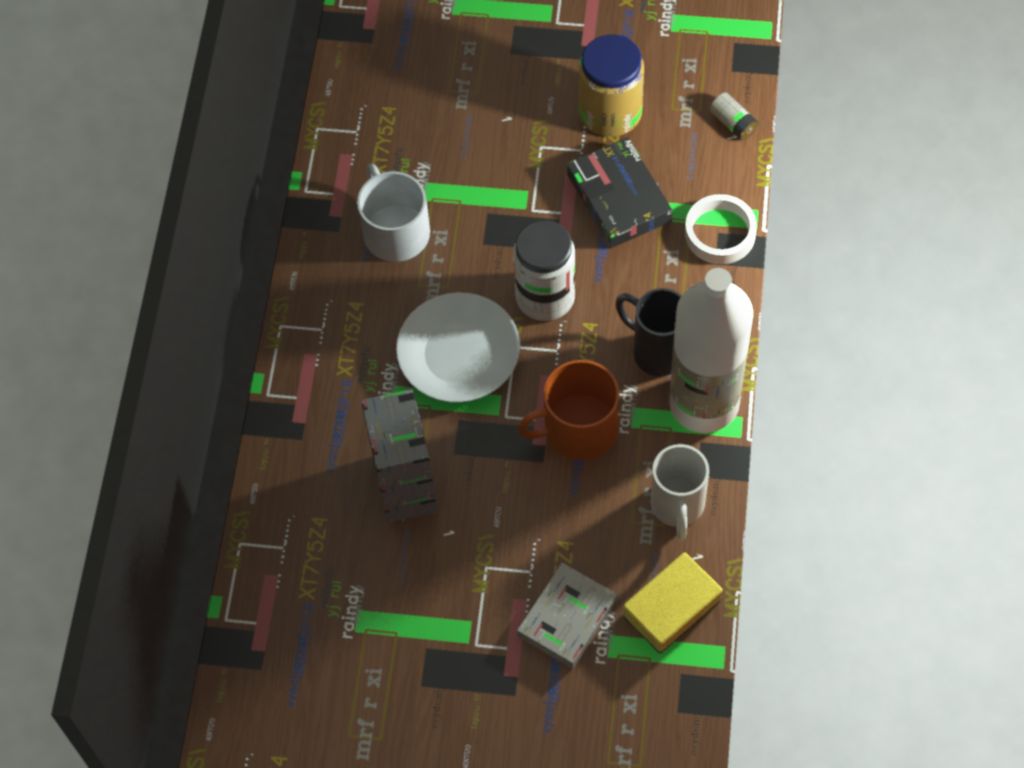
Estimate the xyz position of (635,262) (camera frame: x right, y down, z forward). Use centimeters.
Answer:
(16.1, -15.8, 278.7)

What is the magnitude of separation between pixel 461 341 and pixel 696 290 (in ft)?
1.302

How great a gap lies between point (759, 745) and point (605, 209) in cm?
91.8

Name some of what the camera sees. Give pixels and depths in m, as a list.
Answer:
- mug [393, 215]: 2.825 m
- bottle [710, 353]: 2.483 m

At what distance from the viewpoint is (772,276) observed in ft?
11.751

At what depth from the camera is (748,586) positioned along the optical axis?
131.25 inches

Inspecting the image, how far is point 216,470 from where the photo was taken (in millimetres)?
2765

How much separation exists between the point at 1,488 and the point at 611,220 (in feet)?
4.013

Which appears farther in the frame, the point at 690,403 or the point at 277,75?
the point at 277,75

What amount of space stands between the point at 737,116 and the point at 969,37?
1.102 m

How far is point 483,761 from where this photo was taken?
2.492 meters

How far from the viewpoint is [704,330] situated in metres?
2.457

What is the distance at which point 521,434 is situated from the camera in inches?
103.57

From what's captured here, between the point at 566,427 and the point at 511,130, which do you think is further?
the point at 511,130

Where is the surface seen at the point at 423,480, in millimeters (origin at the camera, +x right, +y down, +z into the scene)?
(-105, 115, 2546)

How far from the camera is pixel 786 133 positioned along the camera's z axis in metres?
3.709

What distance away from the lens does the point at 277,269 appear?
110.16 inches

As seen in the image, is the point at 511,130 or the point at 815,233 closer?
the point at 511,130
